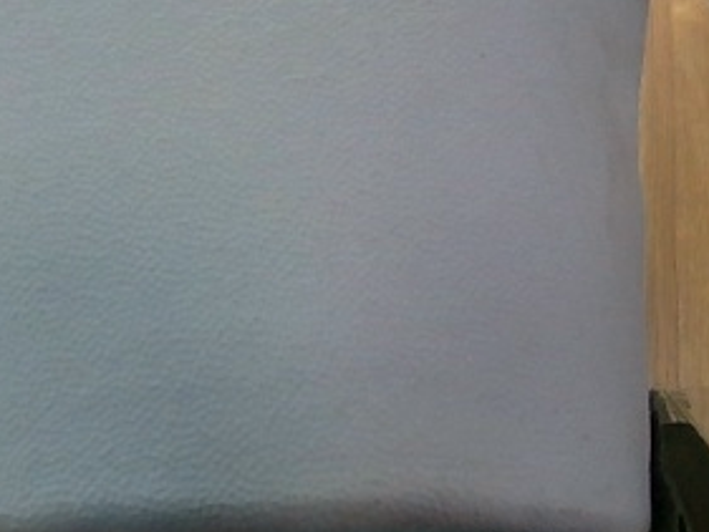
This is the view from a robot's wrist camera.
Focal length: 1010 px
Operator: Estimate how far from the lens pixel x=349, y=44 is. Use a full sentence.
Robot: From the lens, pixel x=349, y=44 is about 7.6 cm away.
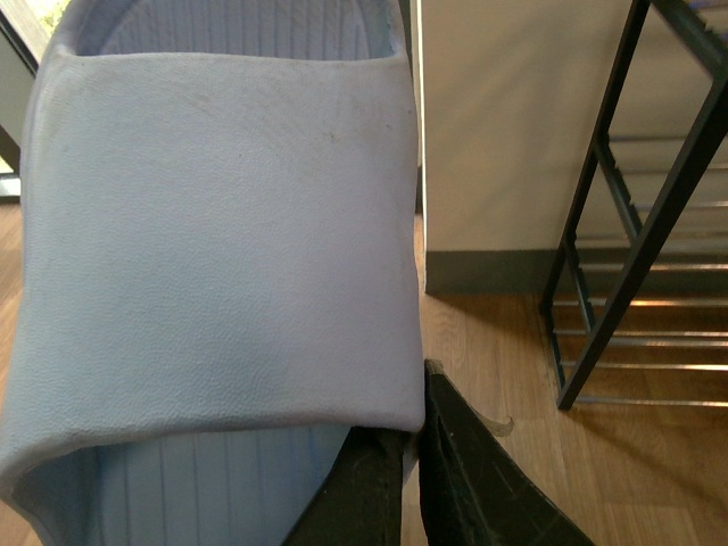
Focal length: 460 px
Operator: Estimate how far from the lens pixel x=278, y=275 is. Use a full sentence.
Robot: From the lens, pixel x=278, y=275 is about 6.9 cm away.
